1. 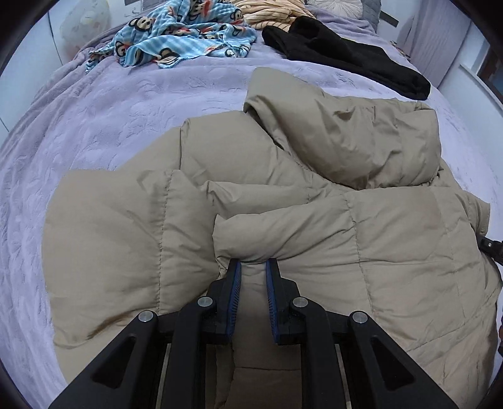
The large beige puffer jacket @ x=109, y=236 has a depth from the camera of 86 millimetres.
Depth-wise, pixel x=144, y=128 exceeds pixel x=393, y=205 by 53 millimetres.
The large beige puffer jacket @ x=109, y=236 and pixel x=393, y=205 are 192 millimetres apart.
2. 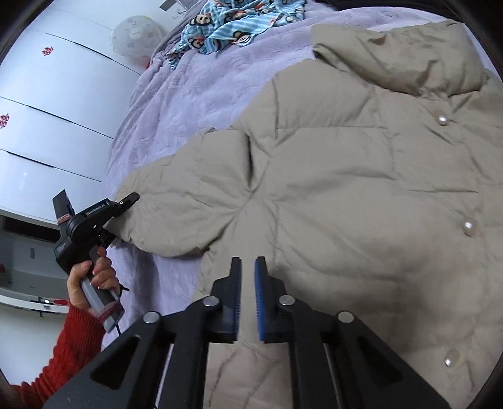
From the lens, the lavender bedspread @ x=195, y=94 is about 352 millimetres away.
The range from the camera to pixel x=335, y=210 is 137 millimetres.
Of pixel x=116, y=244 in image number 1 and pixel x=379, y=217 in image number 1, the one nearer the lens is pixel x=116, y=244 in image number 1.
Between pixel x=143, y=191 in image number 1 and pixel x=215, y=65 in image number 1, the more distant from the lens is pixel x=215, y=65 in image number 1.
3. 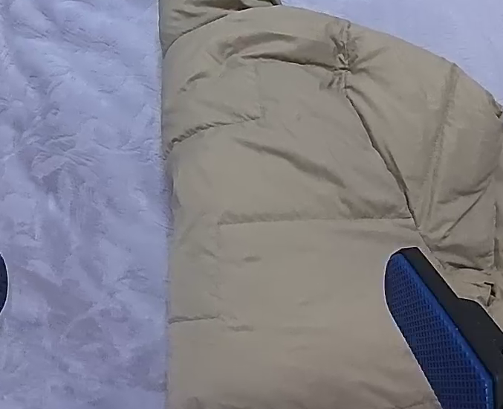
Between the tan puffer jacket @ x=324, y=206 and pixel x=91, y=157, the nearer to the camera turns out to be the tan puffer jacket @ x=324, y=206.
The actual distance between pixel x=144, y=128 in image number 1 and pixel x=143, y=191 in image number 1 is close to 122 millimetres.
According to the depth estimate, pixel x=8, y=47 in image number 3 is 427 millimetres from the camera.
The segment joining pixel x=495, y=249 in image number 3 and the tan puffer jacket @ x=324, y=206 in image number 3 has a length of 152 millimetres.
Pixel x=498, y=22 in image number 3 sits 498 millimetres from the camera.
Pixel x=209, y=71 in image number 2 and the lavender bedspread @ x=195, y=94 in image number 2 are 62 millimetres apart.
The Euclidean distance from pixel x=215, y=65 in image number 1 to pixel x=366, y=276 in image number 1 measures 312 millimetres.
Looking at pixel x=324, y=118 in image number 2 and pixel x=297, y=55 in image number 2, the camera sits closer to pixel x=324, y=118 in image number 2.
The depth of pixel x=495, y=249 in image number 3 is 323 millimetres.
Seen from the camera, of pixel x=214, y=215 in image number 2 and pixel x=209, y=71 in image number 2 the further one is pixel x=209, y=71 in image number 2.
